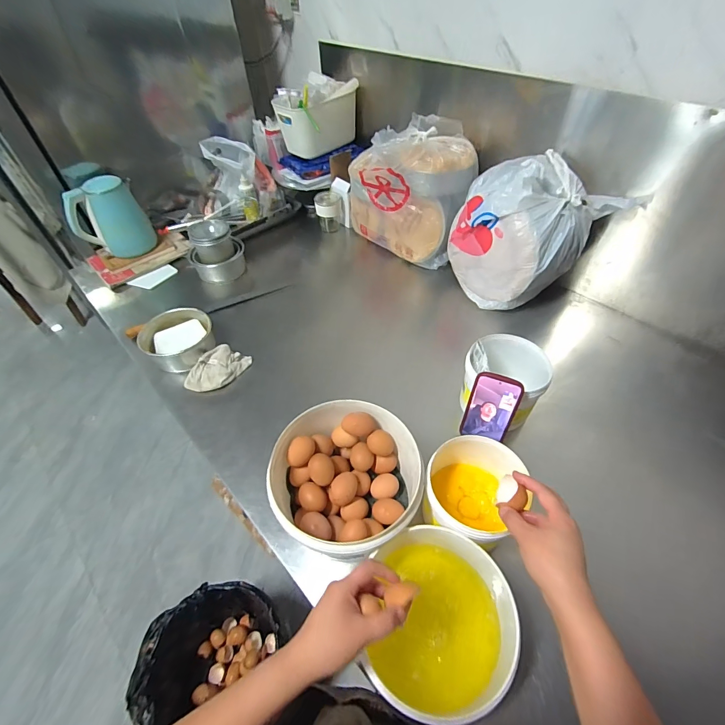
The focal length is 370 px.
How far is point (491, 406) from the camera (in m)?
0.677
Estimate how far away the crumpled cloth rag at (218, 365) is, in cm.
86.2
